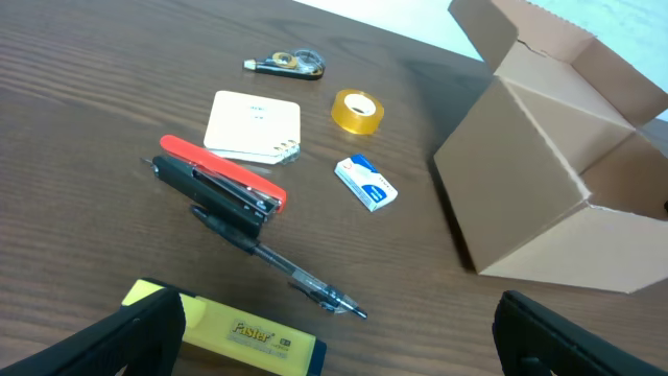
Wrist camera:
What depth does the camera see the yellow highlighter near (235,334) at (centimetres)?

The depth is 19.0cm.

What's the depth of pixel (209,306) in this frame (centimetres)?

Its depth is about 19.4cm.

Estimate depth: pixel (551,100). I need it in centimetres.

Around 30.9cm.

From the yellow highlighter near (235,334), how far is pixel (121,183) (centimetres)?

14.1cm

